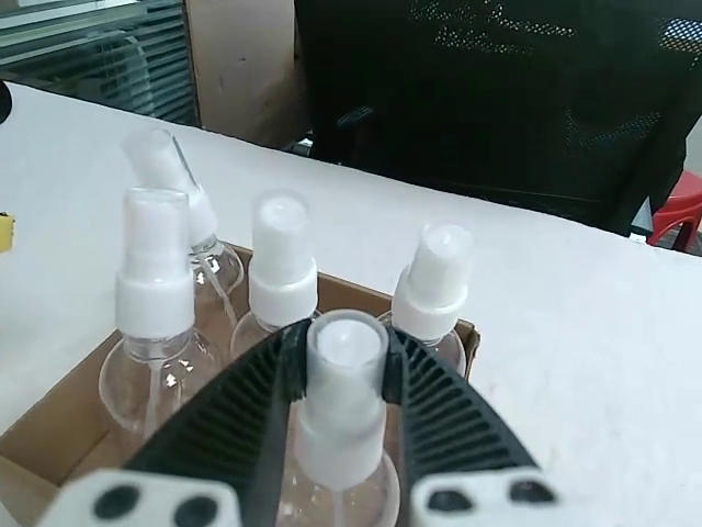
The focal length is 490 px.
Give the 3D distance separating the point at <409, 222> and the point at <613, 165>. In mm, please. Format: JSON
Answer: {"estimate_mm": 330}
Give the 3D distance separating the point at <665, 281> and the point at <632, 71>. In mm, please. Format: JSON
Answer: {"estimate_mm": 259}
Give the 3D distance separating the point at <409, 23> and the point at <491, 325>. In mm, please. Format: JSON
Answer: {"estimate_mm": 375}
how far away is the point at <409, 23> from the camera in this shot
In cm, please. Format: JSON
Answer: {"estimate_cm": 53.6}
